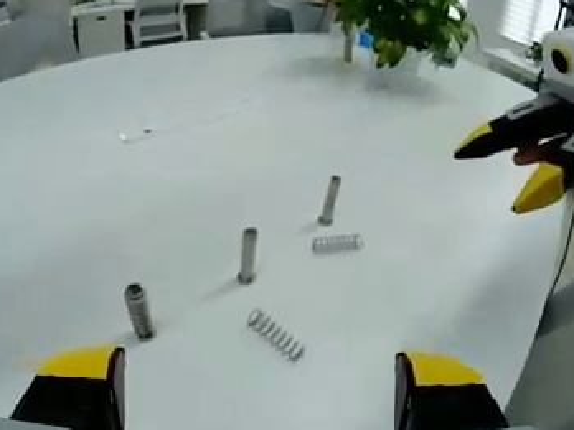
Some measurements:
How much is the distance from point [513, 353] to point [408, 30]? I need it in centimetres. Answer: Somewhere around 73.3 cm.
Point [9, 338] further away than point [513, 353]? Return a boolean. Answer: False
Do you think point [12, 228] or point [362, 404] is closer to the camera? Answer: That would be point [362, 404].
